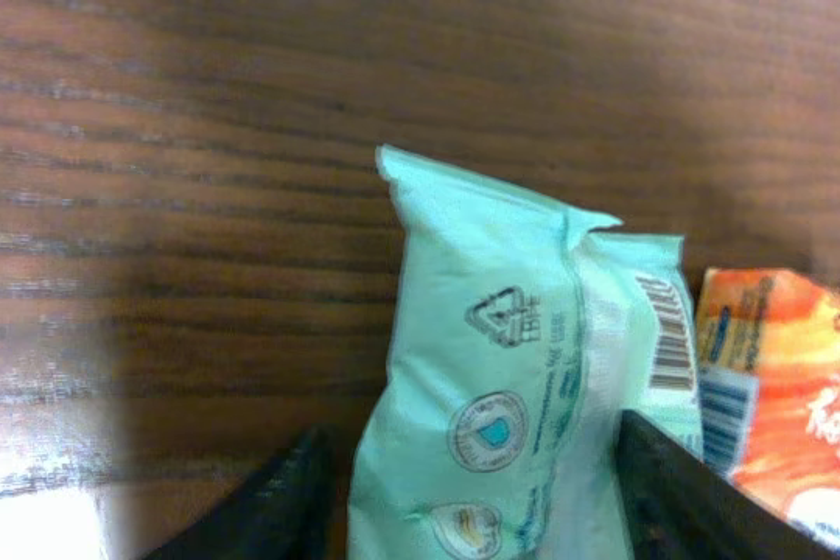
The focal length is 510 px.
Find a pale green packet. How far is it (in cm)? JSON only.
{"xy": [486, 442], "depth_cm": 7.8}
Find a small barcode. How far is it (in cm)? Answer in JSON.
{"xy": [672, 375], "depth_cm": 9.9}
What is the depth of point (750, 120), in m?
0.14
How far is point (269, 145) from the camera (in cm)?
9.2
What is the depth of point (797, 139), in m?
0.15
